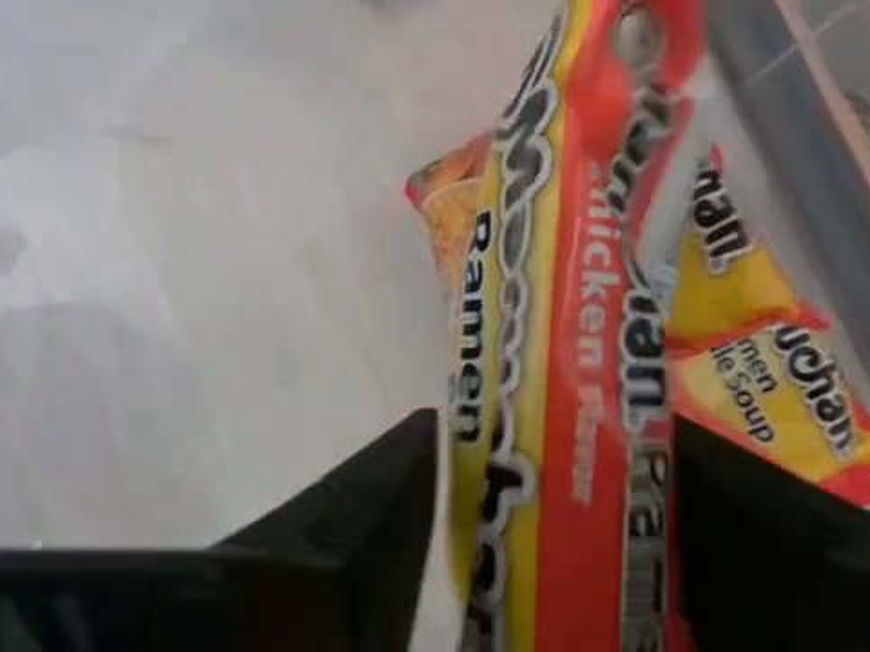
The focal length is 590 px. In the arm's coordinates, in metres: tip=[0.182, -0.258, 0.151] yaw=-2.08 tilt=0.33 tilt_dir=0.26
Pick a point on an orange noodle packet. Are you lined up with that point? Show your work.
Orange noodle packet: at (568, 345)
Spot straight below the gripper: (535, 429)
Gap right in the picture ≈ 0.009 m
Gap up in the picture ≈ 0.021 m
Picture right, in the arm's axes = (cos(yaw), sin(yaw)) = (cos(-2.08), sin(-2.08)) = (-0.487, -0.873)
Picture up, in the arm's axes = (-sin(yaw), cos(yaw)) = (0.873, -0.487)
Move = gap right × picture right + gap up × picture up = 0.009 × (-0.487, -0.873) + 0.021 × (0.873, -0.487) = (0.014, -0.018) m
Goal = tip + move = (0.182, -0.258) + (0.014, -0.018) = (0.196, -0.276) m
Length of the move = √(0.014² + (-0.018)²) = 0.023 m
Lined up (within 0.02 m)? 0.023 ≥ 0.02, so no
